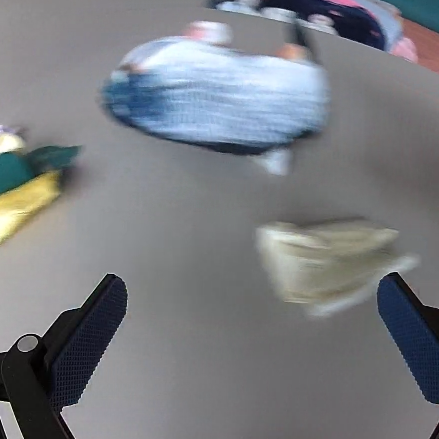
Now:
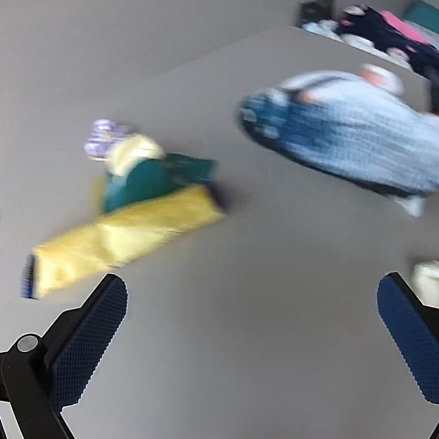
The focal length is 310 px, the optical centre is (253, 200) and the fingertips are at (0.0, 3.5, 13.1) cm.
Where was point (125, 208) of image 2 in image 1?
out of view
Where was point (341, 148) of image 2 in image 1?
[174, 112]
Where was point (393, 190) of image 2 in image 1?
[240, 147]
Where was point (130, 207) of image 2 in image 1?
out of view
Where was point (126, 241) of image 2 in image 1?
out of view
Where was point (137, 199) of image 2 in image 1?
[4, 189]
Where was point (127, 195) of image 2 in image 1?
out of view
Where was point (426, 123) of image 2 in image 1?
[253, 65]
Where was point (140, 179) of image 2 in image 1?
[1, 171]
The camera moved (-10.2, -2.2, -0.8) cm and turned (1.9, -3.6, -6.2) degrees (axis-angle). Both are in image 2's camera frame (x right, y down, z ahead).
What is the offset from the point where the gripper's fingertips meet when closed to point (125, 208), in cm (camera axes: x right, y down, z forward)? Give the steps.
In image 1: out of view, so can't triangulate
Depth by eye ≈ 19.4 cm
Right of the camera ≈ -8.6 cm
Down from the camera ≈ 0.5 cm
From the fingertips = (right, down, depth) − fingertips = (-8.6, 0.5, 19.4) − (0.0, 3.5, 13.1) = (-8.6, -3.0, 6.3) cm
Between the fingers? no
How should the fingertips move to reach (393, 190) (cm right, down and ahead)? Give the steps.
In image 1: (240, 147)
Lens distortion: too large to triangulate
Depth by eye ≈ 22.5 cm
Right of the camera ≈ 10.9 cm
Down from the camera ≈ -0.8 cm
From the fingertips = (right, down, depth) − fingertips = (10.9, -0.8, 22.5) − (0.0, 3.5, 13.1) = (10.9, -4.3, 9.4) cm
Between the fingers? no
